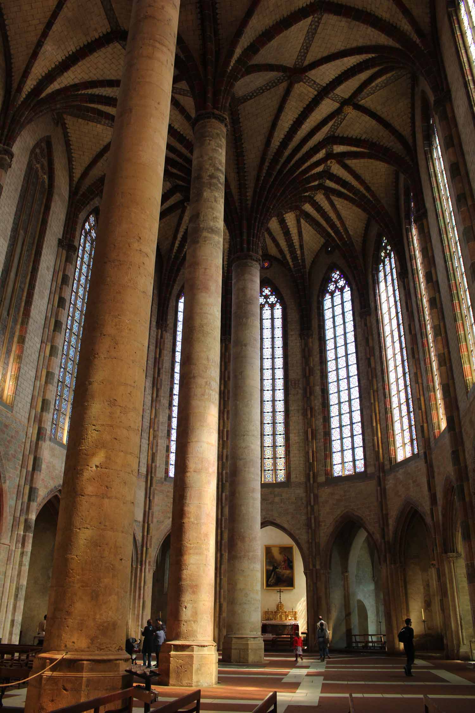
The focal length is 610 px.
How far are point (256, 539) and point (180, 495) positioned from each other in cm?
528

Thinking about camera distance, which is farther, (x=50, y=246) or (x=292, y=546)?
(x=292, y=546)

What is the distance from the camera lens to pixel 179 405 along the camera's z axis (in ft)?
38.8

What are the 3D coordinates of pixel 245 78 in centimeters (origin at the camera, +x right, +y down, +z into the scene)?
(24, -870, 1895)

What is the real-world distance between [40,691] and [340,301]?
23.0 metres

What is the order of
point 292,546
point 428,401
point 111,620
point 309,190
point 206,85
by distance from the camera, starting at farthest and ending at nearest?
point 292,546
point 309,190
point 428,401
point 206,85
point 111,620

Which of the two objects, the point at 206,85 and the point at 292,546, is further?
the point at 292,546

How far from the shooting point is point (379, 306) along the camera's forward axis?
2473 centimetres

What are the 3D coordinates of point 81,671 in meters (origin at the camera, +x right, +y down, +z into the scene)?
(-1.40, 2.84, 5.46)

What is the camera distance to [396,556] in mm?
21469

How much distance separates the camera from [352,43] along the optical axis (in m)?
18.3

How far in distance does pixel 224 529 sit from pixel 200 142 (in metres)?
15.1

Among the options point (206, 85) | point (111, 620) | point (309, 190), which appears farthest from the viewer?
point (309, 190)

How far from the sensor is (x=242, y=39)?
1658cm

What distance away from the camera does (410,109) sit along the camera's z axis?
64.5 feet

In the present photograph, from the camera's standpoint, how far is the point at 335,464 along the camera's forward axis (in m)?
24.9

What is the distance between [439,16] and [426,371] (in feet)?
33.7

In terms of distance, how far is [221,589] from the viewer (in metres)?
22.9

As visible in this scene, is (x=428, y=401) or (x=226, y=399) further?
(x=226, y=399)

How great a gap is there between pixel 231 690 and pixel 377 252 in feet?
64.1

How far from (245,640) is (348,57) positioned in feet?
55.1

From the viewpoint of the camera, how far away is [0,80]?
16.8 metres

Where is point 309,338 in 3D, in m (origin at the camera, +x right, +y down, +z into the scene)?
(3.21, -0.80, 27.08)
